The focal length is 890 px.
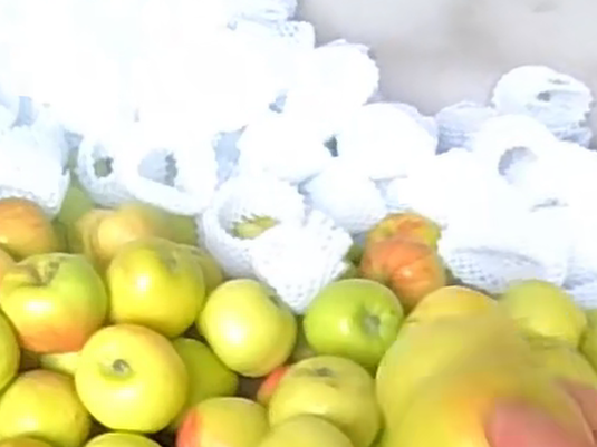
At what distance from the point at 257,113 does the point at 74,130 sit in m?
0.16

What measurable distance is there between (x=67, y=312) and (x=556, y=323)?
32.1 cm

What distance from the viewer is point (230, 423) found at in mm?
515

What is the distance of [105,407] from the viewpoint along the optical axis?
0.51 m

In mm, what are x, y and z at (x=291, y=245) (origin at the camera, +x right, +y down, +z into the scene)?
(-6, 15, 600)

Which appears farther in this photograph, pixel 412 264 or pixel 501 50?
pixel 501 50

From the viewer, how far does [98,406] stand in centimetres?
50.7

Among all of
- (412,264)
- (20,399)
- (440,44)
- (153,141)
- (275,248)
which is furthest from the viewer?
(440,44)

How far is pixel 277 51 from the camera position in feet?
2.61

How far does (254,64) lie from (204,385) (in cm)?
33.7

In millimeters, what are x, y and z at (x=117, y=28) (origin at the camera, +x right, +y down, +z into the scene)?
(-162, -176, 785)

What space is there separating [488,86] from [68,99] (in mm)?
461

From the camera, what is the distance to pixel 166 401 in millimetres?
512

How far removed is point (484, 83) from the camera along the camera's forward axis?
998 millimetres

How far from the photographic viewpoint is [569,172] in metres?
0.80

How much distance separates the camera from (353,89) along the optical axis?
31.03 inches

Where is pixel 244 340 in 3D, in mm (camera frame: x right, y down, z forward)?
(-35, 75, 570)

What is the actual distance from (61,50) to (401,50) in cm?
37.9

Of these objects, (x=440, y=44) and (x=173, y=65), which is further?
(x=440, y=44)

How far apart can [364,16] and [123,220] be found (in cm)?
44.8

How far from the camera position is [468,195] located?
763mm

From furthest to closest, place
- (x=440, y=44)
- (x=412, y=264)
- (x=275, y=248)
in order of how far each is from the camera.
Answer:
1. (x=440, y=44)
2. (x=412, y=264)
3. (x=275, y=248)
